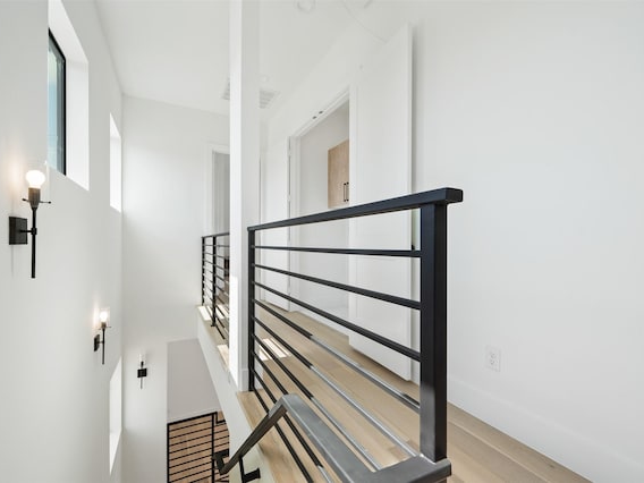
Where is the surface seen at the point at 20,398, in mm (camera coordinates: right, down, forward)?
(-1296, 674, 1292)

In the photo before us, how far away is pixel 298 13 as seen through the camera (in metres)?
2.55

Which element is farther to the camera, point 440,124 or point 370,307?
point 370,307

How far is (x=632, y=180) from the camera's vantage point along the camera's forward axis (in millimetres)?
1194

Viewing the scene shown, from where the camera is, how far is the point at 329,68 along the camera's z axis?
3083mm

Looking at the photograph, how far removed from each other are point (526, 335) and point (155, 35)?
3.65 meters

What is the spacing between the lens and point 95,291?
104 inches

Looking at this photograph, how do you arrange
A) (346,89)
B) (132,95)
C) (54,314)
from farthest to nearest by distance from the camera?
1. (132,95)
2. (346,89)
3. (54,314)

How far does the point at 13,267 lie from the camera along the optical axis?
4.02 feet

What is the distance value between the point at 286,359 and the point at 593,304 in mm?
1780

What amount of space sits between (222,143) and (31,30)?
3.22 m

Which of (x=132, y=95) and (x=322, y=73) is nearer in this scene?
(x=322, y=73)

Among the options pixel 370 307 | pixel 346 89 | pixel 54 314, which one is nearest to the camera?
pixel 54 314

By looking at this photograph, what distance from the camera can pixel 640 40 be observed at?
118 cm

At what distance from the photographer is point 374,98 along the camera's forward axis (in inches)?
92.2

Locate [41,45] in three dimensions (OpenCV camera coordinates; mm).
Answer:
(-1358, -945, 1455)

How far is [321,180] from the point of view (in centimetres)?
420

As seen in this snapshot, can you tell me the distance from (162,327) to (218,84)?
3.16 metres

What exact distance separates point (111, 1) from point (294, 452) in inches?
132

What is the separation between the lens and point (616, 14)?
1.24 m

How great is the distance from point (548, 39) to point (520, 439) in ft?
5.99

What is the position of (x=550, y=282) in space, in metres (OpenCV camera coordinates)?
(1.01, 0.18, 1.43)
